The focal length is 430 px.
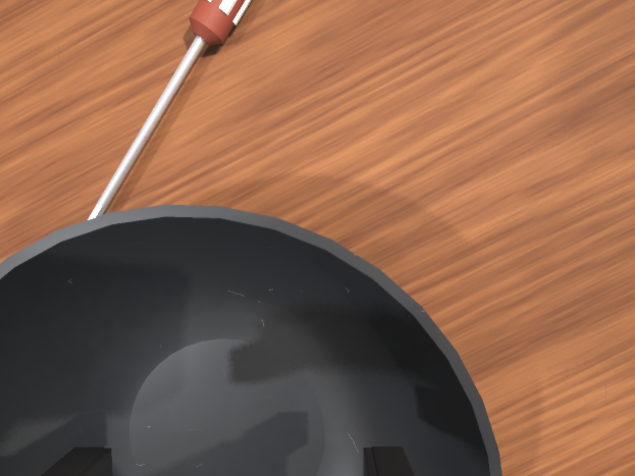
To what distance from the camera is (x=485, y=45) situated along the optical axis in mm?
147

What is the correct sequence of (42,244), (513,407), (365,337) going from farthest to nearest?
(513,407) > (365,337) > (42,244)

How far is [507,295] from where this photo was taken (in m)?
0.153

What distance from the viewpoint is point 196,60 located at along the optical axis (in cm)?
15.0

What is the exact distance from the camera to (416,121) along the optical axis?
0.149 metres

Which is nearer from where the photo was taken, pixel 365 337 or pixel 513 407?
pixel 365 337

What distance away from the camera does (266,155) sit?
15.1cm

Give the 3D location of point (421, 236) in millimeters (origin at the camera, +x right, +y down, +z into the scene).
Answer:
(37, 0, 152)

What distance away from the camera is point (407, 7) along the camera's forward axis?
0.147 metres

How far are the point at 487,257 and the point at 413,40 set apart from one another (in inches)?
3.13

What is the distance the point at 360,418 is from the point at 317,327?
36 mm

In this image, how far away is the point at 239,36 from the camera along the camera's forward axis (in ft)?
0.489

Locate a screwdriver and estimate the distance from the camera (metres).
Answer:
[206,29], 0.137 metres

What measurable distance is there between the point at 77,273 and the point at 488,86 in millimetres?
144

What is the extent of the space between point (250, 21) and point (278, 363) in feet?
0.391

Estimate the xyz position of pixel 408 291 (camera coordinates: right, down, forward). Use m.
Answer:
(0.032, 0.019, 0.154)

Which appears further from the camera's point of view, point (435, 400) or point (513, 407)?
point (513, 407)

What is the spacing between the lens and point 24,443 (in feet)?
0.460

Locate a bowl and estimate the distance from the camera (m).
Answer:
[221,356], 0.153 m
